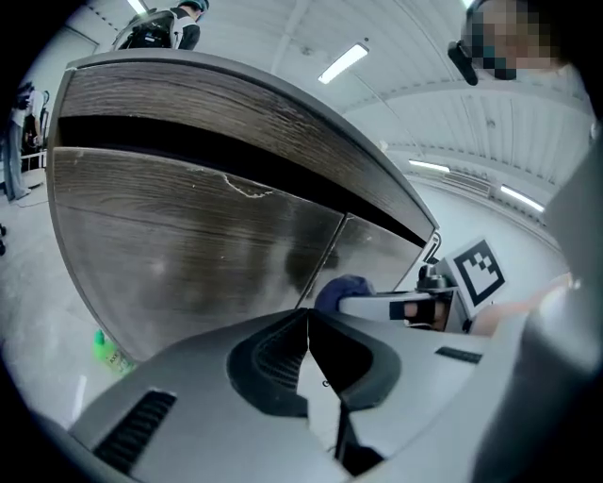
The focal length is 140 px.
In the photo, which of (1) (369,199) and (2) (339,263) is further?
(2) (339,263)

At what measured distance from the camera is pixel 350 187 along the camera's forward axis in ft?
0.53

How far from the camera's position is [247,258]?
159 mm

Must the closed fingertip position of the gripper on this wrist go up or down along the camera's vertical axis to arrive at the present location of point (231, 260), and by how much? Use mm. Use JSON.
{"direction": "up", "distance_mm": 31}

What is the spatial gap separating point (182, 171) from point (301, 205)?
0.12m

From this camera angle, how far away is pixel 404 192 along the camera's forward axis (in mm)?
205

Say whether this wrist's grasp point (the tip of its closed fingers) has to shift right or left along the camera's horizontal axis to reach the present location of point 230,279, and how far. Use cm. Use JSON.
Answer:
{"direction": "left", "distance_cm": 9.9}

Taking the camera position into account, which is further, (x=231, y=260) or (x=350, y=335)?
(x=231, y=260)

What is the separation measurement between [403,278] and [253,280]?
1.577 ft

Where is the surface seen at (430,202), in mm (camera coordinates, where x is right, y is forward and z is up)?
(3722, 3294, 1151)

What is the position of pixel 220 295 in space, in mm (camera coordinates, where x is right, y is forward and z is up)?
(-112, 169, -73)

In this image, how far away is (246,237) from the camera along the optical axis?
0.14 metres

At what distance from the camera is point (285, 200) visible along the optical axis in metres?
0.14

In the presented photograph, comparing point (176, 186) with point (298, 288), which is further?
point (298, 288)

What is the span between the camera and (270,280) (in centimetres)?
19.0

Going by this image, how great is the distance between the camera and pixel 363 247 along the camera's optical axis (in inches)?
9.31

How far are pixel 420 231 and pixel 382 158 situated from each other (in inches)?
10.18

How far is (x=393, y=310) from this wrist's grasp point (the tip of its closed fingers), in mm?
88

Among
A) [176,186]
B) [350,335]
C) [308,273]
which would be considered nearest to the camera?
[350,335]

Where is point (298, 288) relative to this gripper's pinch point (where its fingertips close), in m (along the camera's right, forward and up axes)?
(-0.017, 0.111, -0.022)

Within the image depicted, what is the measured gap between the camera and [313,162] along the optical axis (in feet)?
0.42

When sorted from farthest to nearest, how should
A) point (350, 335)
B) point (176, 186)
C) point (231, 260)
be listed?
point (231, 260)
point (176, 186)
point (350, 335)

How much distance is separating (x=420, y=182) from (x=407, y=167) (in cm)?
66.3

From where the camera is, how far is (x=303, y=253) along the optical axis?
0.620 feet

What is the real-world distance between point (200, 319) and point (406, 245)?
0.45 meters

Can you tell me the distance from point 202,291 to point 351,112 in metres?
4.04

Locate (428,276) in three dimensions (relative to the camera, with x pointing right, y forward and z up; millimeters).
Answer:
(164, 149, -47)
